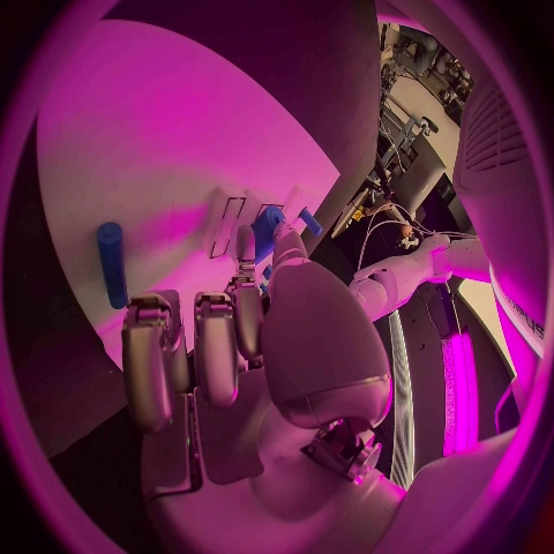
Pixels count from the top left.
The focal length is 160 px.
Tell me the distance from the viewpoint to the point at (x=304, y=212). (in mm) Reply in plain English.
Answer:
The point at (x=304, y=212) sits about 242 millimetres away.
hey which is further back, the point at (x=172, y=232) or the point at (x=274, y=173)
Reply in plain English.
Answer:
That's the point at (x=274, y=173).
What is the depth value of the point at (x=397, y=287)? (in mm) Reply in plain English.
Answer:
Somewhere near 310 millimetres.
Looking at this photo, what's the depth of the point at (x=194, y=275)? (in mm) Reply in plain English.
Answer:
Close to 153 millimetres.
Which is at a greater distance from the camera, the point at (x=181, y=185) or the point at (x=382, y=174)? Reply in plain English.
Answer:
The point at (x=382, y=174) sits farther back.
